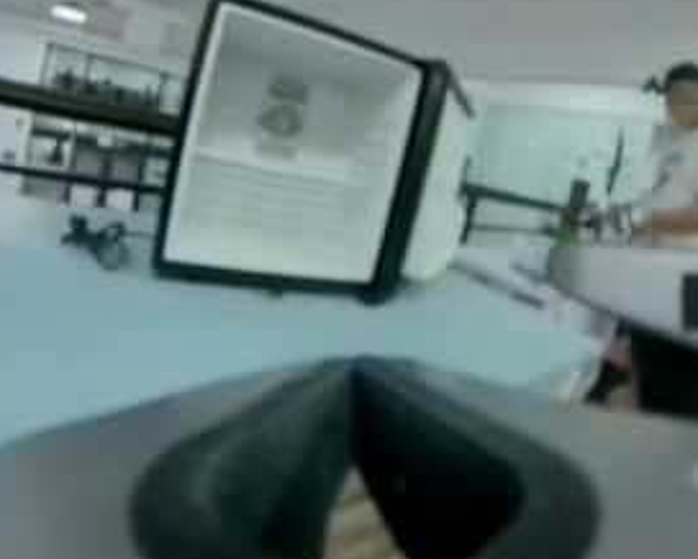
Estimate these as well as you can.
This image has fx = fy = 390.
the surface at 406,8 distance to camera: 305.9 cm.
the table at 116,316 camera range: 48.4 cm.
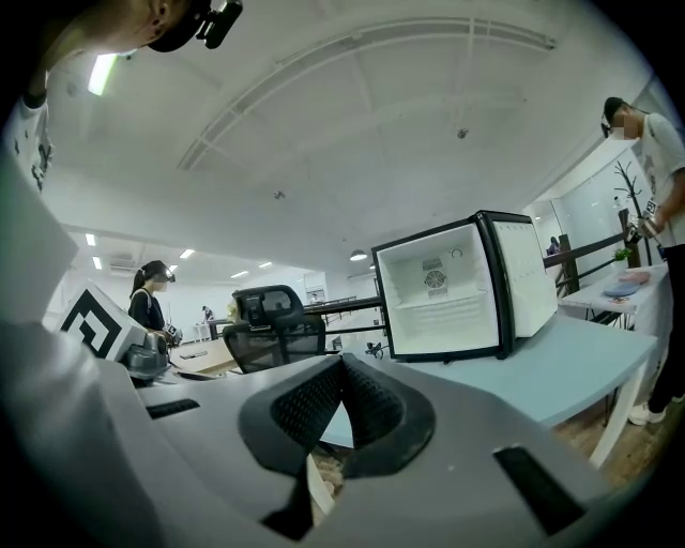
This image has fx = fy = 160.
the surface at 239,303 distance to camera: 67.4 cm.
the surface at 453,297 camera range: 63.8 cm.
